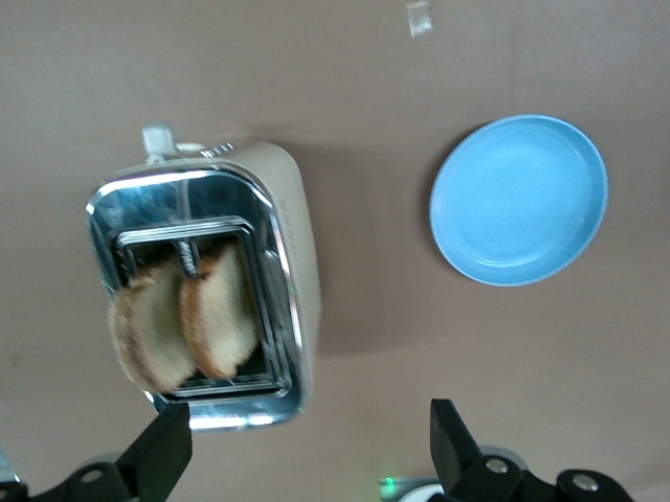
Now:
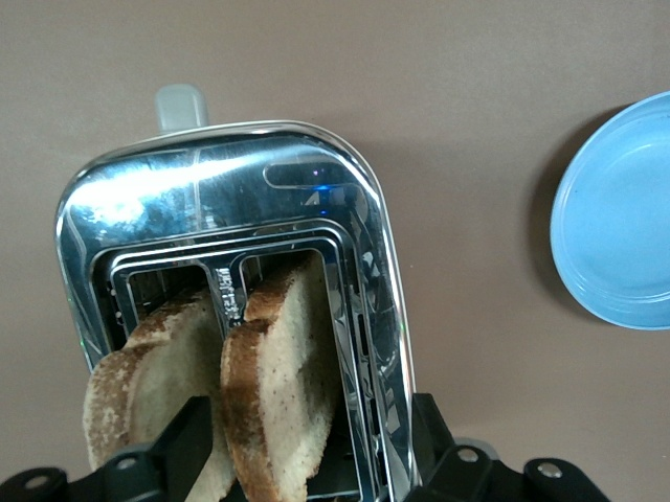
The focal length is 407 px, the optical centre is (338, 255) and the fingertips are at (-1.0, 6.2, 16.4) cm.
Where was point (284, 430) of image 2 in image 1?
[220, 333]
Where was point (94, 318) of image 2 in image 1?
[111, 270]
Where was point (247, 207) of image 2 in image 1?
[195, 209]
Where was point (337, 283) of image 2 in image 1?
[250, 254]
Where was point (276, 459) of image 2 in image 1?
[213, 346]
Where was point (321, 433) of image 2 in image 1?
[247, 339]
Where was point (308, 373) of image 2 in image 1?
[239, 304]
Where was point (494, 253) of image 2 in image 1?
[395, 227]
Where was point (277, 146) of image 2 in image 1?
[211, 177]
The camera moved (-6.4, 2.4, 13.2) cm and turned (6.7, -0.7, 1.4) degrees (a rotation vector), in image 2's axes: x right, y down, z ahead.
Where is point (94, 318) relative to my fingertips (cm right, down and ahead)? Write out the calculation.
Same point in image 1: (111, 270)
Lens distortion: small, but the shift is too small to rely on once the turn is undone
Depth ≈ 18.2 cm
Right of the camera = (x - centre x) × depth / focal length = (94 - 338) × 18.2 / 407 = -10.9 cm
Down from the camera = (y - centre y) × depth / focal length = (318 - 255) × 18.2 / 407 = 2.8 cm
Offset = (right, down, depth) - fingertips = (-10.9, 2.8, 18.2) - (-1.0, 6.2, 16.4) = (-9.9, -3.4, 1.8) cm
Between the fingers? no
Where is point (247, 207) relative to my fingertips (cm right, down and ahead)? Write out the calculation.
Same point in image 1: (195, 209)
Lens distortion: small
Without the rotation = (195, 209) rotated by (-6.7, 0.7, -1.4) degrees = (201, 260)
Shift in y = 260 - 207 = 53 px
Pixels from centre = 260 - 255 = 5 px
Depth = (focal length × move down - pixels from centre × move ahead) / shift = (407 × 2.4 - 5 × 13.2) / 53 = (976.8 - 66) / 53 = 910.8 / 53 = 17.2 cm
Right of the camera = (x - centre x) × depth / focal length = (247 - 338) × 17.2 / 407 = -3.8 cm
Down from the camera = (y - centre y) × depth / focal length = (207 - 255) × 17.2 / 407 = -2.0 cm
Offset = (right, down, depth) - fingertips = (-3.8, -2.0, 17.2) - (-1.0, 6.2, 16.4) = (-2.8, -8.2, 0.8) cm
Between the fingers? no
